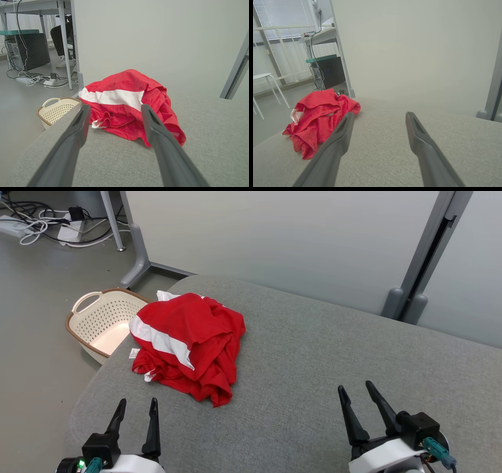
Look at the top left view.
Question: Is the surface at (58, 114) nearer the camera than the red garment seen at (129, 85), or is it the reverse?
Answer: Looking at the surface at (58, 114) and the red garment seen at (129, 85), what sits nearer the lens is the red garment seen at (129, 85).

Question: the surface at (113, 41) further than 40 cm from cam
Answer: yes

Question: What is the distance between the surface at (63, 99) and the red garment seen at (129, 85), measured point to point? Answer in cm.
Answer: distance from the surface at (63, 99) to the red garment seen at (129, 85) is roughly 67.6 cm

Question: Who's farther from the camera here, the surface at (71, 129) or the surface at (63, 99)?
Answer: Depth comparison of the surface at (71, 129) and the surface at (63, 99): the farther is the surface at (63, 99).

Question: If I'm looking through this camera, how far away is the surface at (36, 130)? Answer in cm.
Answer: The surface at (36, 130) lies at roughly 77.3 cm from the camera.

